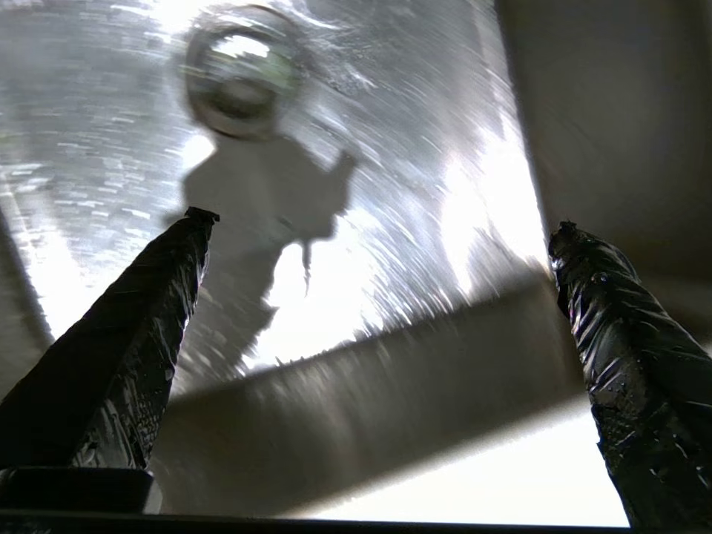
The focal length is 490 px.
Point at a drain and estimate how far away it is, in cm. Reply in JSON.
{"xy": [243, 54], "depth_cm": 43.8}
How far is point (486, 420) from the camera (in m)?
0.371
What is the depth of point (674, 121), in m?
0.305
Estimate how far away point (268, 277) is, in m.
0.475
